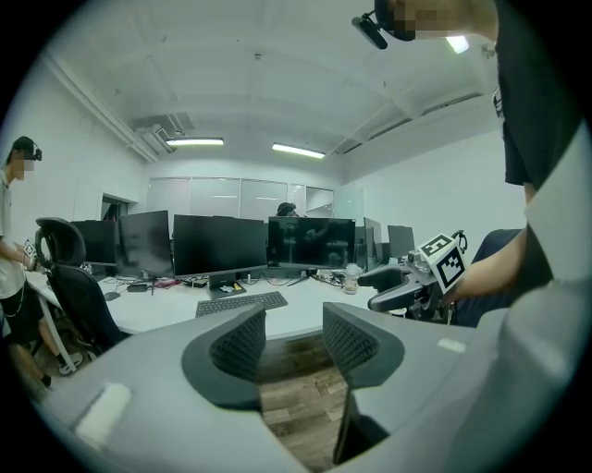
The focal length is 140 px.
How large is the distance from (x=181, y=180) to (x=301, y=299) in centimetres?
378.4

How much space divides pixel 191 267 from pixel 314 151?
3125mm

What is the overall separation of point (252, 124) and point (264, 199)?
74.57 inches

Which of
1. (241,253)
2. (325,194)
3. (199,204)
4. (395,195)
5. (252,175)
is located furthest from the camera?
(325,194)

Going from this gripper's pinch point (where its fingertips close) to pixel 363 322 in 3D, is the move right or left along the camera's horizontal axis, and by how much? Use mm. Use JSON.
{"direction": "right", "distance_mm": 31}

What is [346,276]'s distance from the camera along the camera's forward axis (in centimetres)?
79.1

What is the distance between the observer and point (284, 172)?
345.5 cm

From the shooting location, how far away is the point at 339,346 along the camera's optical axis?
0.083m

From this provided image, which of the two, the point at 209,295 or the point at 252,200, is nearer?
the point at 209,295

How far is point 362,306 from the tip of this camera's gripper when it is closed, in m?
0.682

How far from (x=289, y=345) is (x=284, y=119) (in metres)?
4.049

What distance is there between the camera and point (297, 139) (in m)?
3.469

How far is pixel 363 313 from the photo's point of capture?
8.1 centimetres

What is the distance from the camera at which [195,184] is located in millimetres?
2792

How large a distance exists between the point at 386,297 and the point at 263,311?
19.5 cm

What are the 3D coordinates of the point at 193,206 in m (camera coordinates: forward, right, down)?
(2.797, -2.389, -0.689)

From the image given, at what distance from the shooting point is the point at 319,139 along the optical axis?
3332mm

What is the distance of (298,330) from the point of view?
0.465m

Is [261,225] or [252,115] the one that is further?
[252,115]

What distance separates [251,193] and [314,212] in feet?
5.660

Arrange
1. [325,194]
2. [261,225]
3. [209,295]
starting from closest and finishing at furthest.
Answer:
[209,295] → [261,225] → [325,194]

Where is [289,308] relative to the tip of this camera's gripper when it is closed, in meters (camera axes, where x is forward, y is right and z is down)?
(0.516, -0.043, 0.295)

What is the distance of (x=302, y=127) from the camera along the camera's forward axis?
2.929m

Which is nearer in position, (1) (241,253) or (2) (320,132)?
(1) (241,253)

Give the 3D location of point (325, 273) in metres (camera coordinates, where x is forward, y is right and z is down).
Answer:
(1.118, 0.239, 0.316)

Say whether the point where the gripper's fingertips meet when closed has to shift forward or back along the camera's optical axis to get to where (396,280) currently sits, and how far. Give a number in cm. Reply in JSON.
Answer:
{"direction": "forward", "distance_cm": 13.9}

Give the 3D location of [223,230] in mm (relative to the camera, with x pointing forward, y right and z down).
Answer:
(747, -418, -31)
